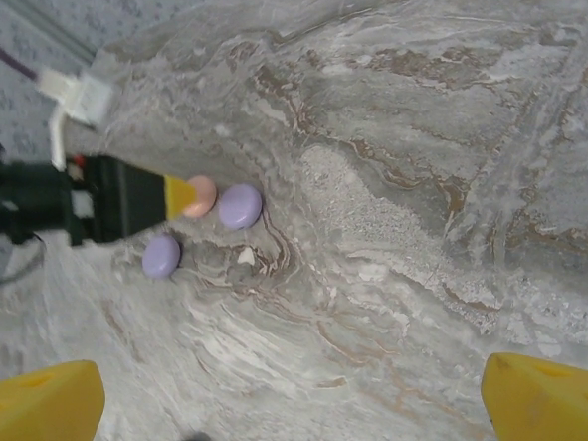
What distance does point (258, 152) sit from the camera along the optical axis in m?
0.434

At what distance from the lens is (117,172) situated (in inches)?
11.61

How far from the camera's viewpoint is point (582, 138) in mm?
271

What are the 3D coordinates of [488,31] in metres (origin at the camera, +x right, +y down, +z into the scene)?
(0.169, -0.164, 0.341)

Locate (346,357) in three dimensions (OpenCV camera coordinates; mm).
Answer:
(41, 107, 299)

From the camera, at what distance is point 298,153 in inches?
15.85

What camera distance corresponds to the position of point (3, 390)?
0.074m

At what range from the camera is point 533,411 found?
0.249 feet

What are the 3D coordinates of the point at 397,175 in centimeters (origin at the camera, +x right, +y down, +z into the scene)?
(8.8, -3.8, 33.5)

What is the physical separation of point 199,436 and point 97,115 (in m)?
0.284

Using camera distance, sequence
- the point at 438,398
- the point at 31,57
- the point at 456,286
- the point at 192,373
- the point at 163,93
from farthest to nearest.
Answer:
the point at 31,57 > the point at 163,93 > the point at 192,373 > the point at 456,286 > the point at 438,398

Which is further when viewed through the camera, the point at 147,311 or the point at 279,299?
the point at 147,311

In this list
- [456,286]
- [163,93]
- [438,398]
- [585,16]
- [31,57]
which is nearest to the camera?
[438,398]

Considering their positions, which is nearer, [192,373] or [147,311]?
[192,373]

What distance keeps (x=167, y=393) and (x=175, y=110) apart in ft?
1.233

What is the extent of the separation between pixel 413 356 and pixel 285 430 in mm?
119

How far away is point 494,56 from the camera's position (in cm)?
32.9

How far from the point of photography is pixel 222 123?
1.597 ft

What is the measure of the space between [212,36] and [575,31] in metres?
0.453

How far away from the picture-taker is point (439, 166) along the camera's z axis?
1.044ft

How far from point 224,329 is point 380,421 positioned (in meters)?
0.167

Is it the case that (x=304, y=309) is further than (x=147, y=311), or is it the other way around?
(x=147, y=311)

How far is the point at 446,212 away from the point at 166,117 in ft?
1.387
